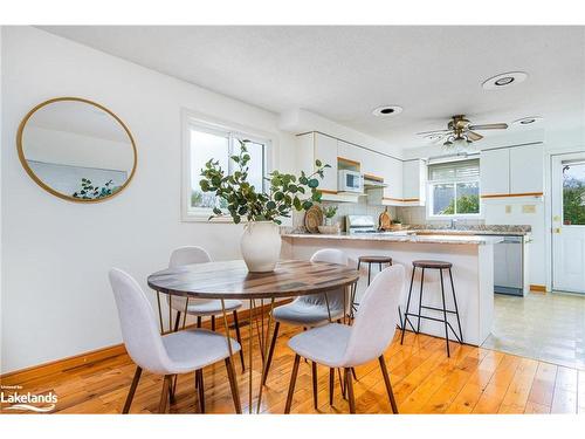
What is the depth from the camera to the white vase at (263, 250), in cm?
176.3
